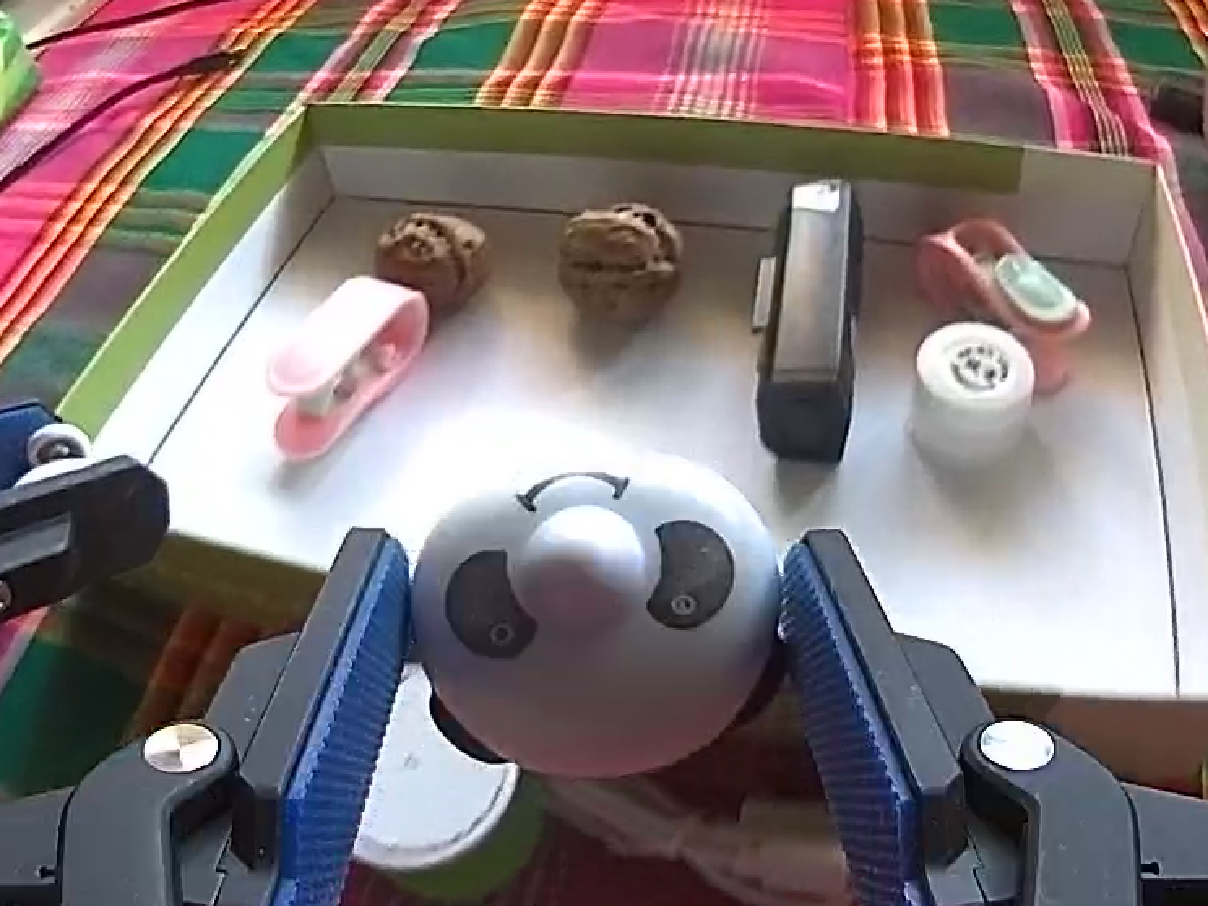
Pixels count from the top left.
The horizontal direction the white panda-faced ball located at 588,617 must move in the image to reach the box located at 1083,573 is right.
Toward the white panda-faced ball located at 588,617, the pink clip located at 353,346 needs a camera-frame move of 5 centimetres to the right, 3 centimetres down and 11 centimetres back.
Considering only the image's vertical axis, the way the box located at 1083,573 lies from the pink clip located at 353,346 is down.
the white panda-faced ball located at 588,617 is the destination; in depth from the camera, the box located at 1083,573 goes closer
